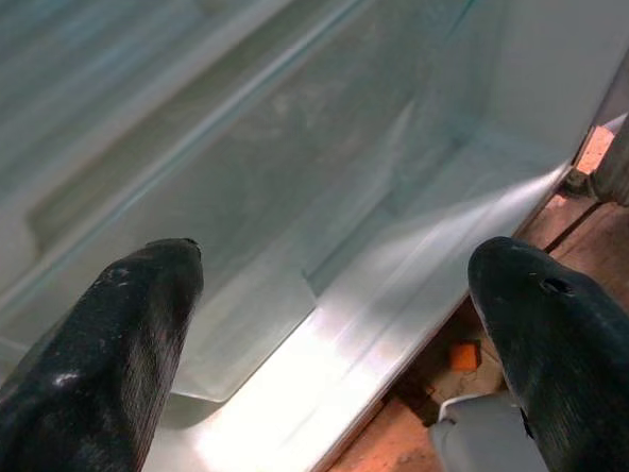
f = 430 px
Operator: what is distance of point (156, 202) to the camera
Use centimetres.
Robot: About 16.9 centimetres.
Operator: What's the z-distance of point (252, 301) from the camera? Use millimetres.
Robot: About 281 millimetres.
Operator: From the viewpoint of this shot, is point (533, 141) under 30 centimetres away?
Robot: No.
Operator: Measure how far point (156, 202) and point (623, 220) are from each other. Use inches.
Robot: About 16.2 inches.
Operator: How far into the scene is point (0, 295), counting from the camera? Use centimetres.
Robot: About 14.1 centimetres.
